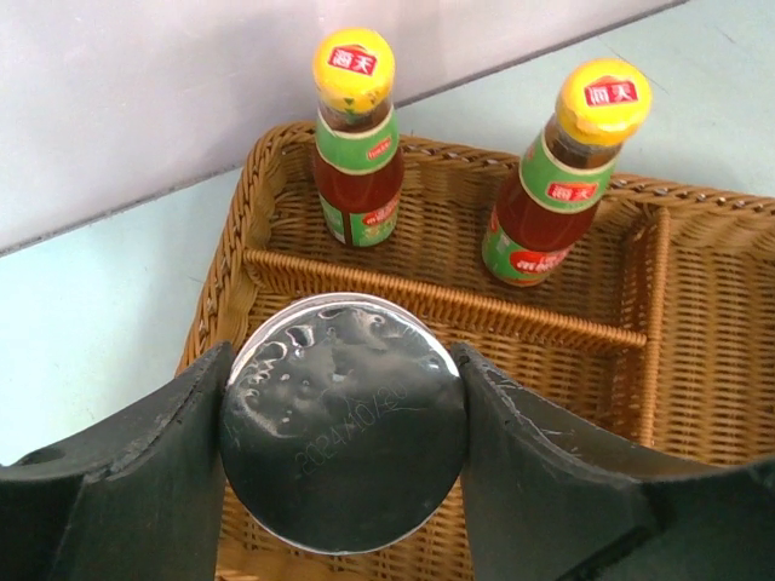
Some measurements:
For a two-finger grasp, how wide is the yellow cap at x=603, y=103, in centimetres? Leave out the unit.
3.3
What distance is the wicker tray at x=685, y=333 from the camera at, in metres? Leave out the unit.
0.356
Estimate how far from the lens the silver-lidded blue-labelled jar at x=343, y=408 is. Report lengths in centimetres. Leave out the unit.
11.3
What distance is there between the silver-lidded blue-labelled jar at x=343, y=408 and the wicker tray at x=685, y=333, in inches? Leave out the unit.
13.2
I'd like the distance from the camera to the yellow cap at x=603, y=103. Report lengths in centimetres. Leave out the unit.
19.5
